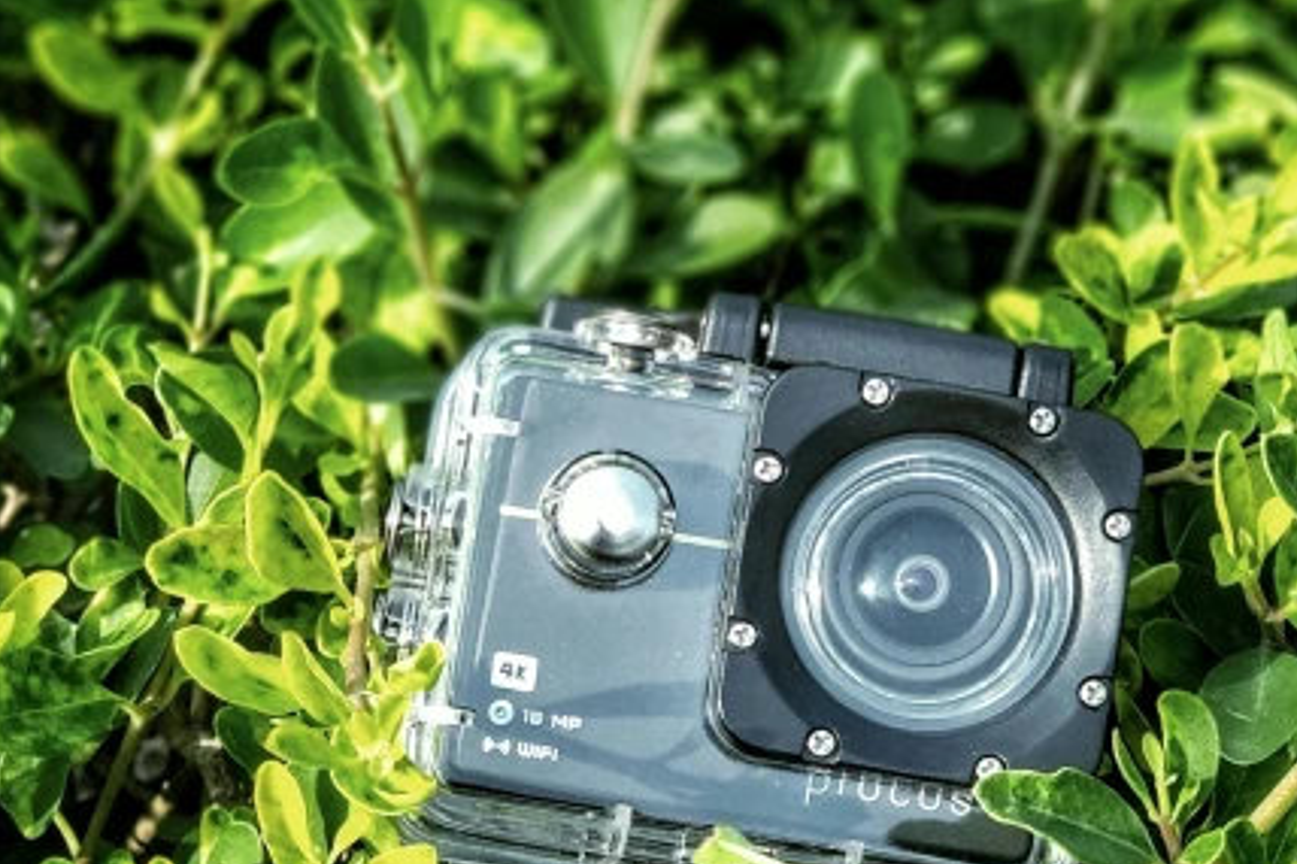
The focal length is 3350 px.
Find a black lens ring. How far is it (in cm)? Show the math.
Position in the image: (759, 571)
Endpoints: (716, 668), (1140, 477)
Apparent size = √((1140 − 716)² + (668 − 477)²) = 465 px
True size ≈ 4.5 cm
Distance from the camera = focal length × true size / apparent size = 3350 × 4.5 / 465 = 32.4 cm
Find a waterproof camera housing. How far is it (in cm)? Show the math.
Position in the image: (756, 604)
Endpoints: (392, 641), (1125, 556)
Apparent size = √((1125 − 392)² + (641 − 556)²) = 738 px
True size ≈ 7.2 cm
Distance from the camera = focal length × true size / apparent size = 3350 × 7.2 / 738 = 32.7 cm
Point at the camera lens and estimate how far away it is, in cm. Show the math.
Position in the image: (928, 583)
Endpoints: (922, 438), (931, 729)
Apparent size = √((931 − 922)² + (729 − 438)²) = 291 px
True size ≈ 2.8 cm
Distance from the camera = focal length × true size / apparent size = 3350 × 2.8 / 291 = 32.2 cm
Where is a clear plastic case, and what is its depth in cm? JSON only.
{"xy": [631, 662], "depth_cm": 32.6}
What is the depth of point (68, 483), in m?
0.36
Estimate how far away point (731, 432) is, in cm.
33.1
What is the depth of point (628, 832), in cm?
32.3
